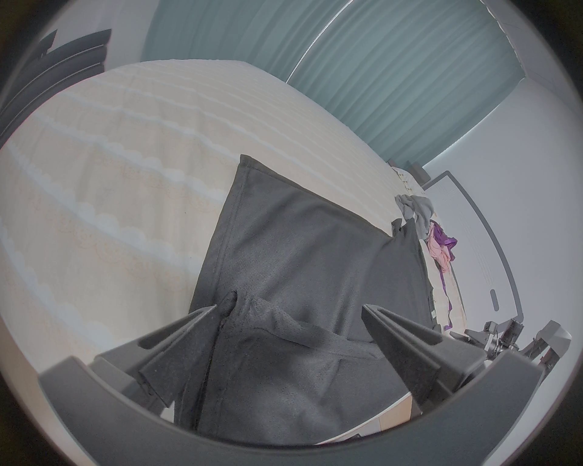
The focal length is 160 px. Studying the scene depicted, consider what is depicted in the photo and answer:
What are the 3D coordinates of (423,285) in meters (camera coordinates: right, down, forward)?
(0.394, 0.157, 0.363)

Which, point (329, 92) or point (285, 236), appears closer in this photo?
point (285, 236)

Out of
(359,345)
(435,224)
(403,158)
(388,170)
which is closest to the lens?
(359,345)

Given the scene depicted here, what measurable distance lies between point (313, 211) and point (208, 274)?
5.93 inches

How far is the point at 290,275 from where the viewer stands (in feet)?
0.484

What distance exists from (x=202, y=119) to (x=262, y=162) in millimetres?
126

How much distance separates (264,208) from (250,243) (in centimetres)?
4.7

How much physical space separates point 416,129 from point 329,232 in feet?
6.224

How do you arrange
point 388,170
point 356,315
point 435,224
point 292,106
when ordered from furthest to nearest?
1. point 388,170
2. point 435,224
3. point 292,106
4. point 356,315

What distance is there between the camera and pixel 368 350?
14.2 centimetres

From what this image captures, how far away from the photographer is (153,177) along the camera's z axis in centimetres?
12.0

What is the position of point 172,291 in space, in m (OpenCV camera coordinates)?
(-0.087, 0.043, 0.094)

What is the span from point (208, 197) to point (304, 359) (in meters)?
0.176

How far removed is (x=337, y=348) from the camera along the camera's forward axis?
125 mm

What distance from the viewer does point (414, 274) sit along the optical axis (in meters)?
0.343

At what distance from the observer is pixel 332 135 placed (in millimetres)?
544

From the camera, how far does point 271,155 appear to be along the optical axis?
0.800 feet

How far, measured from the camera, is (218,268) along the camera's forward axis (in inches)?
4.66

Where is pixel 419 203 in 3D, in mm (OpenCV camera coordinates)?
(542, -123, 539)

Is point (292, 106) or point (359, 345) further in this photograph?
point (292, 106)

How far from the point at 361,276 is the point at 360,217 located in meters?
0.132

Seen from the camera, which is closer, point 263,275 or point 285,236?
point 263,275

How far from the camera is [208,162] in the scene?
6.59 inches
